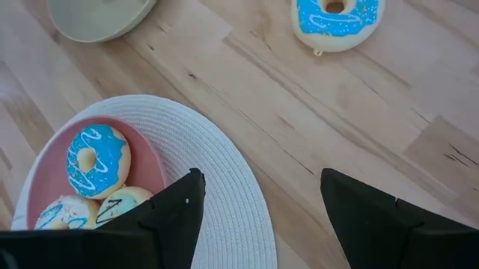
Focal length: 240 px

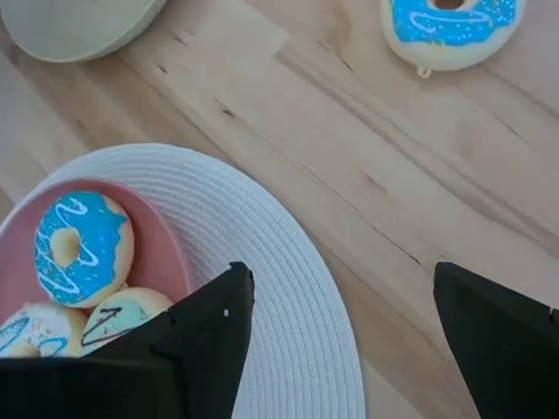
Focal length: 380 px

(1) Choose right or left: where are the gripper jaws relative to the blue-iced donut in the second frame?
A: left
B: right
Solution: B
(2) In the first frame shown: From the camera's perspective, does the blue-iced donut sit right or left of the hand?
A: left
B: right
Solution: A
